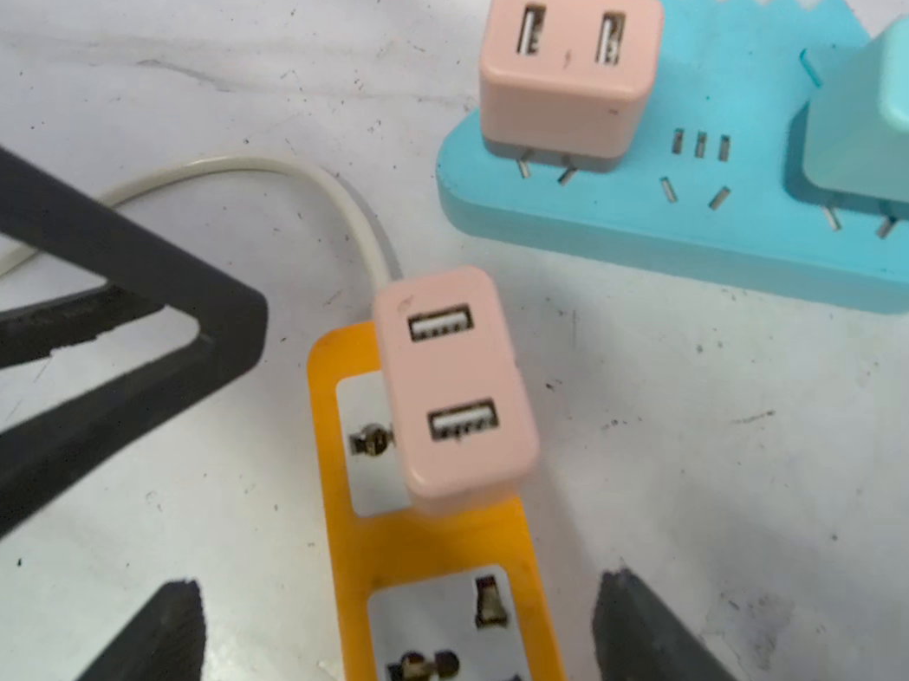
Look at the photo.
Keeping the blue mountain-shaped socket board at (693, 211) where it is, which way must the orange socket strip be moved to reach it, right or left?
right
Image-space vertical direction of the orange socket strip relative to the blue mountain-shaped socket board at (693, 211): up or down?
down
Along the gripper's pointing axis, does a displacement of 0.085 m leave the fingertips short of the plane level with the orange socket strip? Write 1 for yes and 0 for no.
0
